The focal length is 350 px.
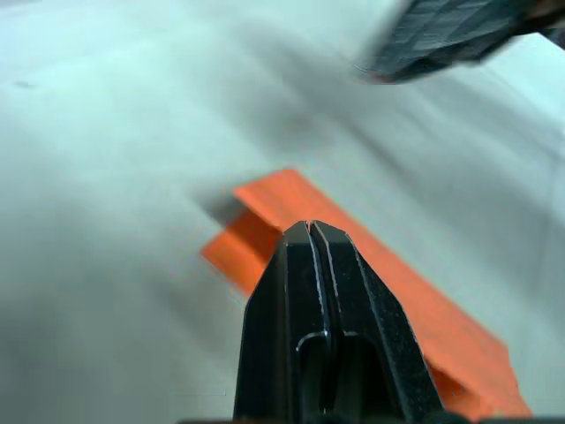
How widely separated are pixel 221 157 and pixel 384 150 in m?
0.11

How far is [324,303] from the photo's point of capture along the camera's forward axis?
0.07 metres

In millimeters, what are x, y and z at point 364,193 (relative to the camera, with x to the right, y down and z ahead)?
(46, -10, 196)

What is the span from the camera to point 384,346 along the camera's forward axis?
59mm

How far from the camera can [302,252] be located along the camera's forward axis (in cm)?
7.3

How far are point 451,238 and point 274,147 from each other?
0.11 metres

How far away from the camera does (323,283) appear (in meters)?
0.07

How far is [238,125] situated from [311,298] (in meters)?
0.15

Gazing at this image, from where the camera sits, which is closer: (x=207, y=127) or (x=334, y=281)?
(x=334, y=281)

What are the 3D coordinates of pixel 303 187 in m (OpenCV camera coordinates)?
(0.010, -0.012, 0.174)

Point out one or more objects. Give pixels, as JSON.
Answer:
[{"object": "orange sheet", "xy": [388, 283]}]

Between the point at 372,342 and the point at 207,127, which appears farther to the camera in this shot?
the point at 207,127

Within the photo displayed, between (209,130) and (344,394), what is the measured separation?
0.504 feet

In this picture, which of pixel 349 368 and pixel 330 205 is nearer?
pixel 349 368

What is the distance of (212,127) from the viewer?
7.43 inches

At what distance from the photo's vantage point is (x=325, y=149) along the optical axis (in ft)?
0.68

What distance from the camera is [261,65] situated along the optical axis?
0.23 meters

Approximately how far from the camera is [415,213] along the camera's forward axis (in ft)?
0.66
